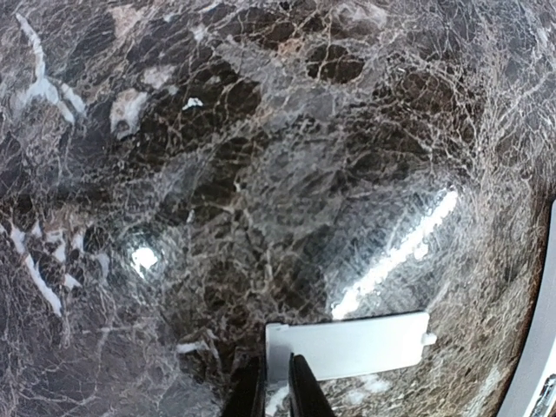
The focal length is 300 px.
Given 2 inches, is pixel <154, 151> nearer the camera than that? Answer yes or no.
No.
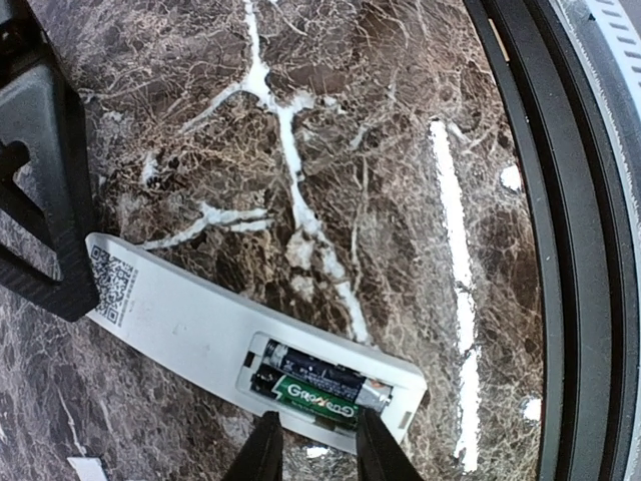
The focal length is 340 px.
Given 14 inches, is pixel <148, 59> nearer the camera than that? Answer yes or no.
Yes.
